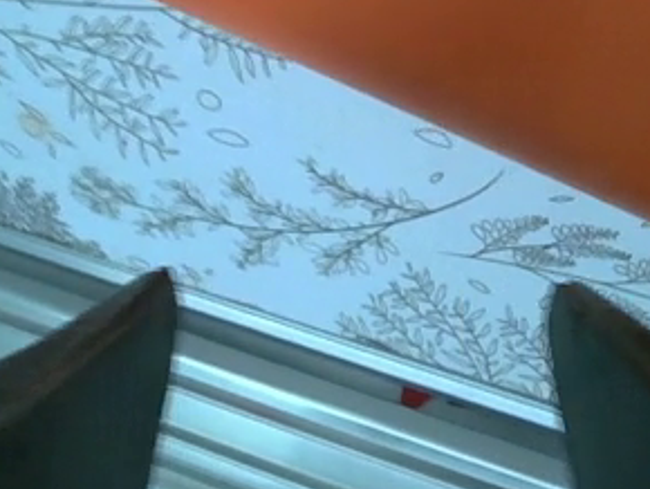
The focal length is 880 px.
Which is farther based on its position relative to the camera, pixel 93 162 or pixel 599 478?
pixel 93 162

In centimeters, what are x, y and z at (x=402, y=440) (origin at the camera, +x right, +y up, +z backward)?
(2.4, -6.1, -27.9)

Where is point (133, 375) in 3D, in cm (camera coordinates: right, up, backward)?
(-2.6, -1.8, -12.4)

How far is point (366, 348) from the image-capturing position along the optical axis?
0.259 m

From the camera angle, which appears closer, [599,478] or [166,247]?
[599,478]

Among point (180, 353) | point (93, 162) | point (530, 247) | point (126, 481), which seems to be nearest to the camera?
point (126, 481)

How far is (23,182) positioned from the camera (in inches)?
10.75

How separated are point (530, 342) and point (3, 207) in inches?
6.63

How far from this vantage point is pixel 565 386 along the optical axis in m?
0.137

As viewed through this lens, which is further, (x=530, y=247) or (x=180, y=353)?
(x=180, y=353)

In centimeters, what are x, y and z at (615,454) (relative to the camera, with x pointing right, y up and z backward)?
(3.6, -2.6, -10.9)

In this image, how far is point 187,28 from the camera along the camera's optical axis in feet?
0.700

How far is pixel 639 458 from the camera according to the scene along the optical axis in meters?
0.099

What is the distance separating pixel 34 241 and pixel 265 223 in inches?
3.51

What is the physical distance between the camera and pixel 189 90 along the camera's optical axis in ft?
0.739

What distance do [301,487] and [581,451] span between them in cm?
20.2

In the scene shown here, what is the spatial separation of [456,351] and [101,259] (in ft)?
0.376

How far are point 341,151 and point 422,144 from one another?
22mm

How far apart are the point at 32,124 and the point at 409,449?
15.0cm

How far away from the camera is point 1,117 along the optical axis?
259 mm

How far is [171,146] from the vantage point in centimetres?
24.0

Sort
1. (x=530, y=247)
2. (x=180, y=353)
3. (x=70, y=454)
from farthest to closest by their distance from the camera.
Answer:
(x=180, y=353), (x=530, y=247), (x=70, y=454)

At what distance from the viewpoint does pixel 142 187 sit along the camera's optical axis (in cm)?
25.4
